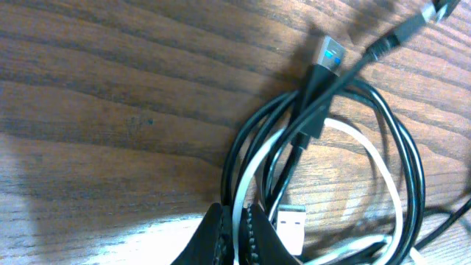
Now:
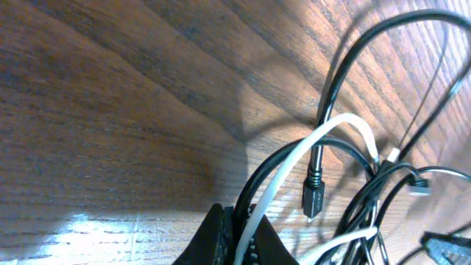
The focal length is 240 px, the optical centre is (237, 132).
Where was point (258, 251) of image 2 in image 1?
on the gripper
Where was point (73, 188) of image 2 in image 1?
out of view
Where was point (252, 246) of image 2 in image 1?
on the gripper
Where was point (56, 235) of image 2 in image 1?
out of view
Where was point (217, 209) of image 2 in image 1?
on the gripper
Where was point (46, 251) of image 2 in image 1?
out of view
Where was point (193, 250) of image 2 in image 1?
on the gripper
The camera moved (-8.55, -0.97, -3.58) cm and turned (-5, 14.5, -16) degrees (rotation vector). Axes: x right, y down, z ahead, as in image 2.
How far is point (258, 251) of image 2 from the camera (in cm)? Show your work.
Same point in image 1: it moves with the camera, so can't triangulate
Depth by eye ≈ 6.1 cm
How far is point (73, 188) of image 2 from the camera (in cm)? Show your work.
Same point in image 1: out of view, so can't triangulate
Depth by eye ≈ 6.7 cm
